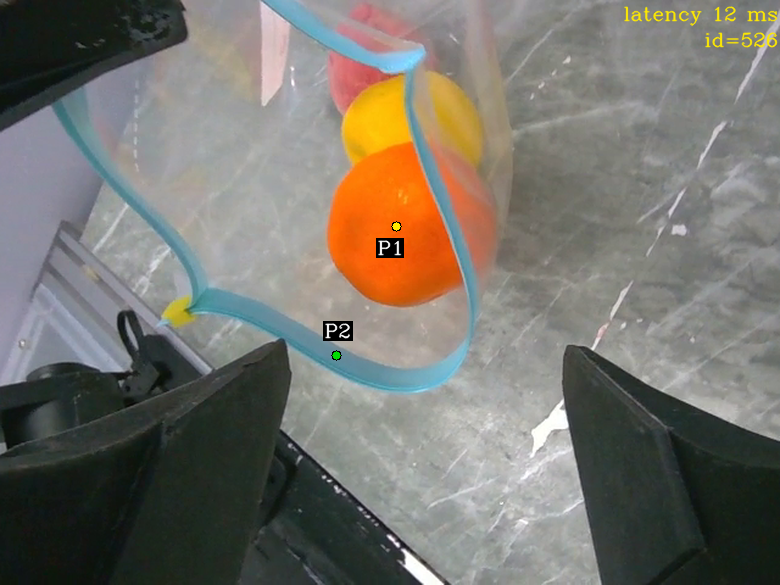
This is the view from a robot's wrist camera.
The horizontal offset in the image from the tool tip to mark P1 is 0.6 in left.
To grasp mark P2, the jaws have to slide left.
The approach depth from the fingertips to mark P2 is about 1.5 in.
